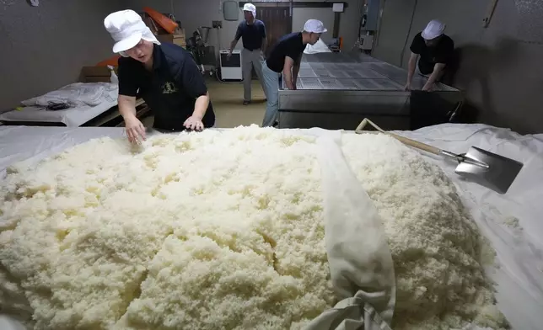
<question>Which is further off, point (518, 88) or the stainless steel shovel at pixel (468, 162)?</question>
<answer>point (518, 88)</answer>
<question>What depth would a depth sensor at the camera report for the white cloth cap at pixel (127, 30)?</question>
<answer>1.42 m</answer>
<question>what's the real distance the man in dark shirt at pixel (156, 79) to point (417, 238)</question>
<answer>1.39 m</answer>
<question>Point (535, 91) is further than the man in dark shirt at pixel (156, 79) by how much?</question>
<answer>0.34 m</answer>
